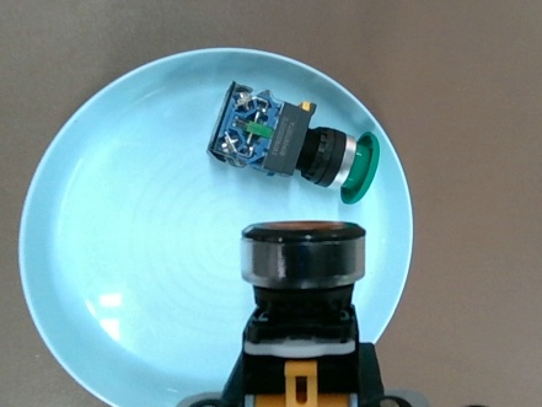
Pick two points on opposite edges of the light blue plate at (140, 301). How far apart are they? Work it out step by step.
True span ~ 17.9 cm
Edge pixels: (24, 292), (394, 152)
Span in the image = sqrt((394 - 24)**2 + (292 - 152)**2) = 396 px
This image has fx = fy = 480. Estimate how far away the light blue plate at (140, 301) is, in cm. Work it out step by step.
Depth = focal length * true span / span in the image = 480 * 17.9 / 396 = 21.7 cm
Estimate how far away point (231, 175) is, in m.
0.24
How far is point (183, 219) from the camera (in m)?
0.23
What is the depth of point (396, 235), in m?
0.26
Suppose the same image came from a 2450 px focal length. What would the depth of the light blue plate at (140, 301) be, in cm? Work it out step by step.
Depth = focal length * true span / span in the image = 2450 * 17.9 / 396 = 110.7 cm
